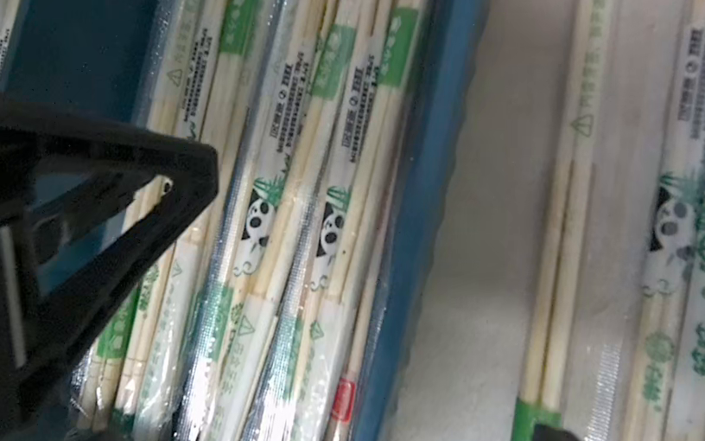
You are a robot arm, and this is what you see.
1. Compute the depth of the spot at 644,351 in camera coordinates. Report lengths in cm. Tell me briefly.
Approximately 18 cm.
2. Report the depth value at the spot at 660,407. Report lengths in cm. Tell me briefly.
18 cm from the camera.
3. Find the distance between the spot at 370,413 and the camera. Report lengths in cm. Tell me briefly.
Around 15 cm.
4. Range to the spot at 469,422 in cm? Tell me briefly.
Looks like 20 cm.
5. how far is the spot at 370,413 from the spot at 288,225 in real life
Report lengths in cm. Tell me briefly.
Just about 9 cm.
